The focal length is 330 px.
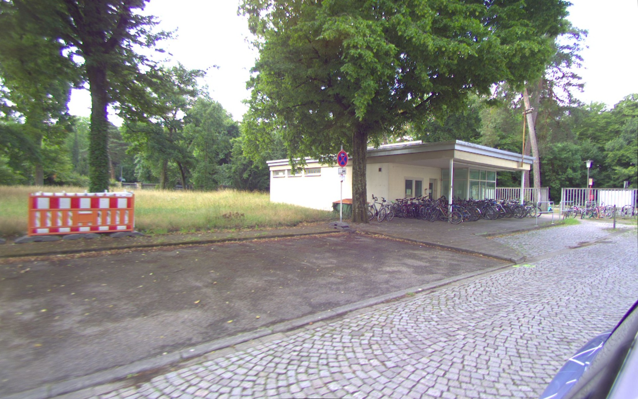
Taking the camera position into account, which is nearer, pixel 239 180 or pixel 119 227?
pixel 119 227

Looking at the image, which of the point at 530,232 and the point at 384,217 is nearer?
the point at 530,232

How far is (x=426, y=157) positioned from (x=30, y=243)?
15582 millimetres

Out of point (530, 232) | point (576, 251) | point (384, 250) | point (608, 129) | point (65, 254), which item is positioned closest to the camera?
point (65, 254)

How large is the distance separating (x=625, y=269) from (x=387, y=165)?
40.7ft

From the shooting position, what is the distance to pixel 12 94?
35.3 feet

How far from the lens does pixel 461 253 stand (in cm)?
866

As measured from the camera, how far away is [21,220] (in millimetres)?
8092

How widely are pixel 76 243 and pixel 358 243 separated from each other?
22.9ft

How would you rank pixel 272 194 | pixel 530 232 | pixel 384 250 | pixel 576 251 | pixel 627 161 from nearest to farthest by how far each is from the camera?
1. pixel 384 250
2. pixel 576 251
3. pixel 530 232
4. pixel 272 194
5. pixel 627 161

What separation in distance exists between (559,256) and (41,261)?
12159mm

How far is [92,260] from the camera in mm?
6442

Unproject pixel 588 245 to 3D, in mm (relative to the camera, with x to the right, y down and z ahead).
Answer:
(9463, 1643, 11398)

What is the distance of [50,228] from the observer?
782 cm

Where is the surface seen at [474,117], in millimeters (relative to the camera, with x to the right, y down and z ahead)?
(25869, -12199, 53390)

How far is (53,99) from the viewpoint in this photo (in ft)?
36.0

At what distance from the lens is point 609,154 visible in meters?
56.8

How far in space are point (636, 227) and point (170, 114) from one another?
894 inches

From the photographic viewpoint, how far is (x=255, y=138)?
1593 centimetres

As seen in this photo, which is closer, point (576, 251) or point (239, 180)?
point (576, 251)

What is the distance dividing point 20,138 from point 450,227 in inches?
1195

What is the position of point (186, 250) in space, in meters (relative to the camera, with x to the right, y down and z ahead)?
(-2.96, 1.22, 7.59)

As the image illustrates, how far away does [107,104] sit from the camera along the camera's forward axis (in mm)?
8900
